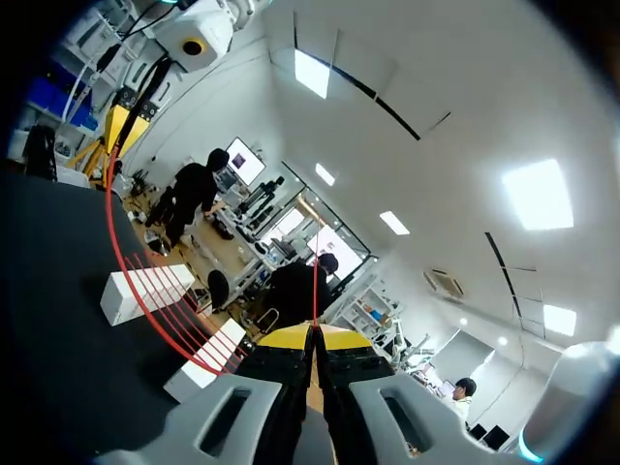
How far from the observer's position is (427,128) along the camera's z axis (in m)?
1.454

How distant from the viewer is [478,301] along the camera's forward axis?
2.767 m

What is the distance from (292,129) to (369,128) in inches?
96.75

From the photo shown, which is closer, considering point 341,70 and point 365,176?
point 341,70

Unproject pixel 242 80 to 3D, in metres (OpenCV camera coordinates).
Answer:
(-1.060, -2.289, 2.205)

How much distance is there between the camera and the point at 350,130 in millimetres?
2531

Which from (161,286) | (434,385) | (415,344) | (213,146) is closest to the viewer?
(161,286)

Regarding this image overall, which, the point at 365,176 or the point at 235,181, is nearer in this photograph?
the point at 235,181

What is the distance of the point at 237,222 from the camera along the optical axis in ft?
6.723

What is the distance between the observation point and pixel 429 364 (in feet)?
13.627

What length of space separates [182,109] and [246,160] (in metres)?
1.180

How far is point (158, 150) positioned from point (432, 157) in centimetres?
335.6

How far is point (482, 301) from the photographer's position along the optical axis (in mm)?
2604

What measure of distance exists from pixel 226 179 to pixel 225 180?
0.059 feet

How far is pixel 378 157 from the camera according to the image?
8.371 feet

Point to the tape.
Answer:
(314, 291)

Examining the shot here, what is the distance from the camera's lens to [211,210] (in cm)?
180.2

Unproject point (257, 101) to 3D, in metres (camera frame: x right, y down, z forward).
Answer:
(-1.005, -2.362, 2.879)
